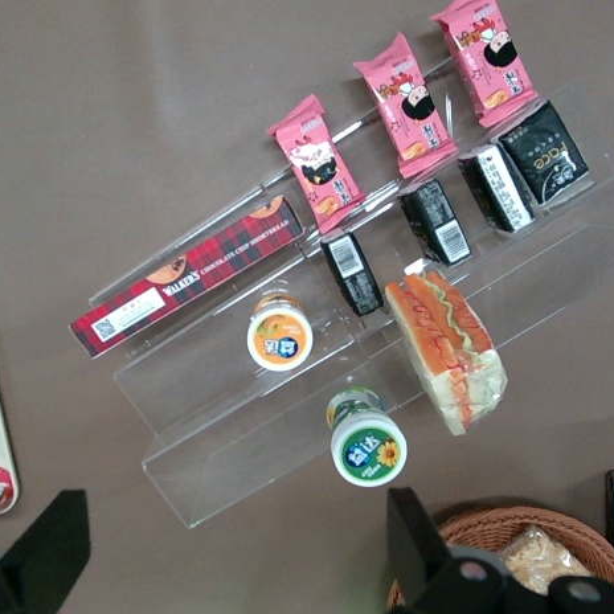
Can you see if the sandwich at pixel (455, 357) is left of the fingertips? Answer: No
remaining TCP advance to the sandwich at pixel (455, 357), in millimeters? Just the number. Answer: 197
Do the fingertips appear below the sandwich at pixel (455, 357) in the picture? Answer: Yes
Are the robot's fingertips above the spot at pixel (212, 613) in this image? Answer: Yes
